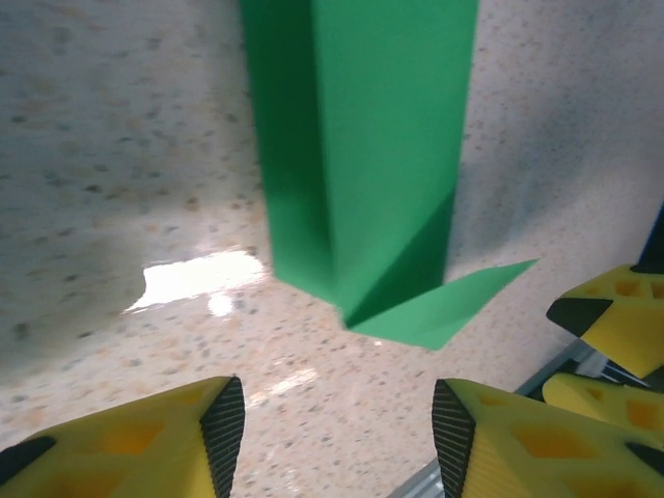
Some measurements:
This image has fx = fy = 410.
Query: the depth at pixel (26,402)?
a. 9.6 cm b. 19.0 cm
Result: a.
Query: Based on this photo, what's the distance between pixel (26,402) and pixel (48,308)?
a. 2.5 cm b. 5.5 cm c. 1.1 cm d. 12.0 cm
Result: a.
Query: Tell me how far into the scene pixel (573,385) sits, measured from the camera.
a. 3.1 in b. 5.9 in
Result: b.
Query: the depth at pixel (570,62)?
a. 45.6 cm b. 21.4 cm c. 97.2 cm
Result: b.
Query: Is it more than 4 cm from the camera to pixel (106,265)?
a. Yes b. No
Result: a.
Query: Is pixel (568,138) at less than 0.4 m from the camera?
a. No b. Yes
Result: b.
